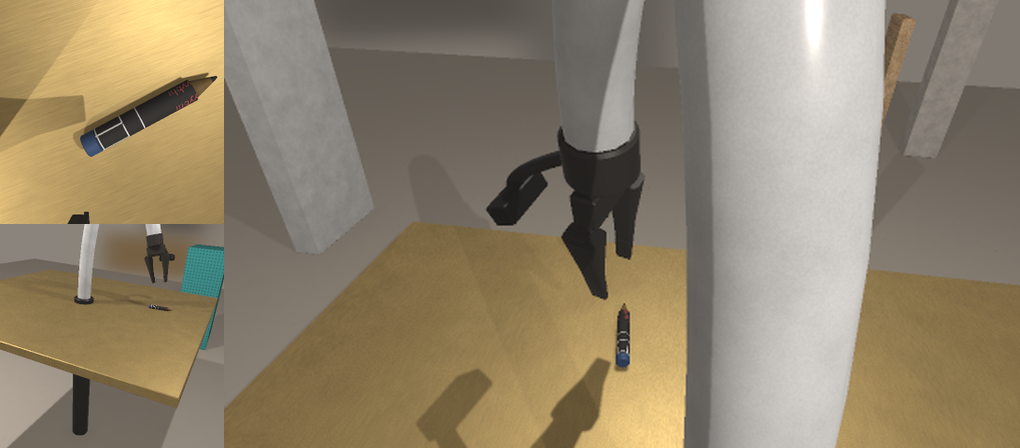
Question: Give the depth of the marker at x=144, y=115 relative to the camera. Roughly is fine. Reply in plain English.
Answer: Maybe 21cm.

Question: By what amount is the surface at x=170, y=136 deeper than the surface at x=30, y=21? Roughly is fine. Reply in plain English.
Answer: Around 5cm deeper.

Question: Can you tell how far the surface at x=108, y=53 is from the camera? Roughly is fine. Reply in plain English.
Answer: The depth is 20cm.

Question: I want to know how far the surface at x=65, y=60 is from the camera. Roughly is fine. Reply in plain English.
Answer: 20cm.

Question: Depth of the surface at x=106, y=182 from the viewer? Roughly is fine. Reply in plain English.
Answer: Depth: 25cm.

